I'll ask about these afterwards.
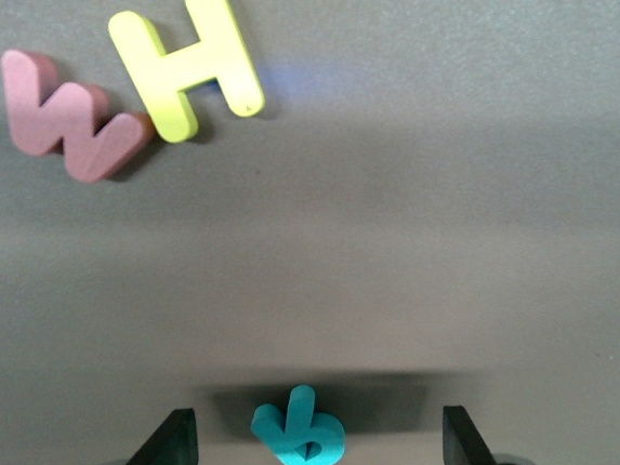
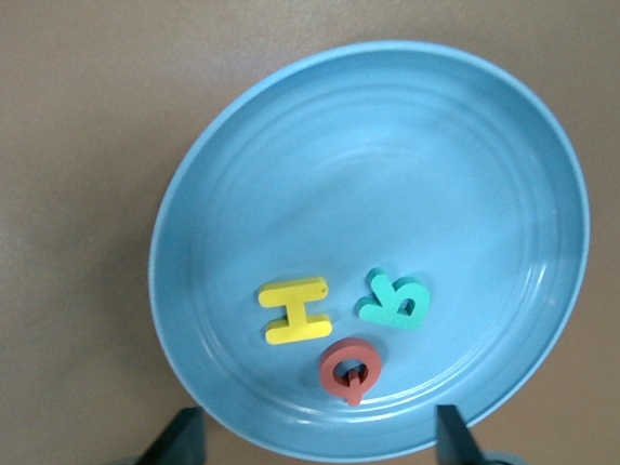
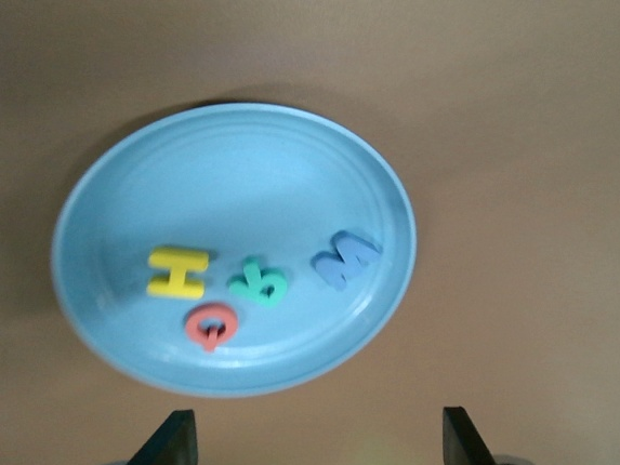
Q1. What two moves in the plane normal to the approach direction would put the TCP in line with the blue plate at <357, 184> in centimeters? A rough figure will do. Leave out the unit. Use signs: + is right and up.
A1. (+2, +9)

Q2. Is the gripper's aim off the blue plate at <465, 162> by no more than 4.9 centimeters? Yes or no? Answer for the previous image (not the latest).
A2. no

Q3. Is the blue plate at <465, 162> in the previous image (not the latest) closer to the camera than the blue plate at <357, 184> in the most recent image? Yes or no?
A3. yes

